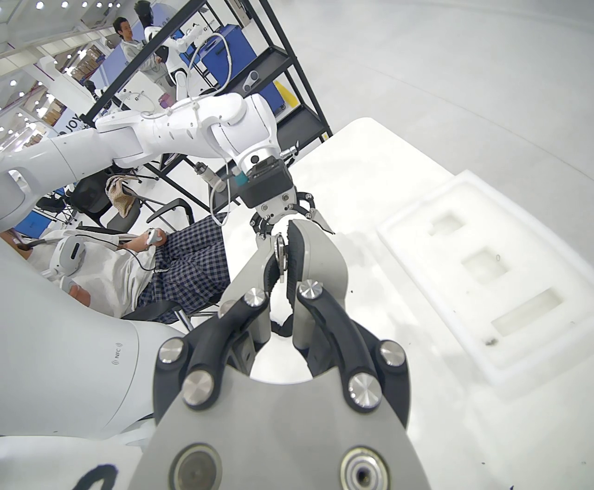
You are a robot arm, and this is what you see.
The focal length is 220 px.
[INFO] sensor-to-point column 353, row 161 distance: 62.4 cm
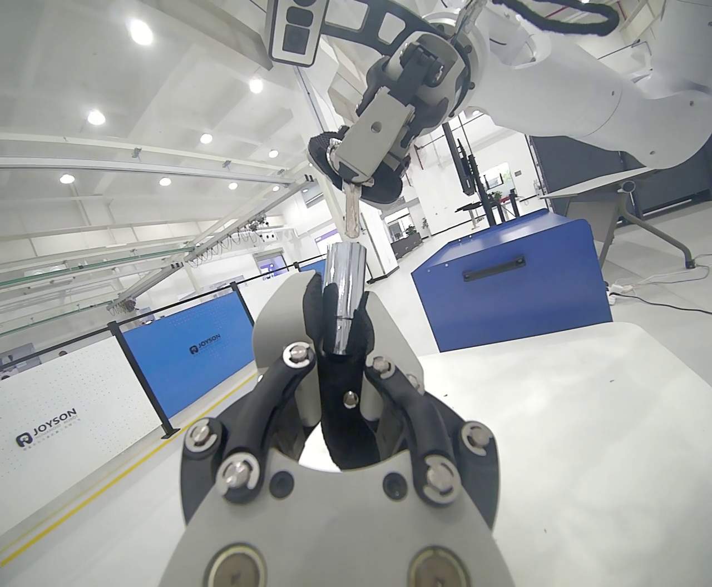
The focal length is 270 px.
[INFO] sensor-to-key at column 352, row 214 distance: 14.6 cm
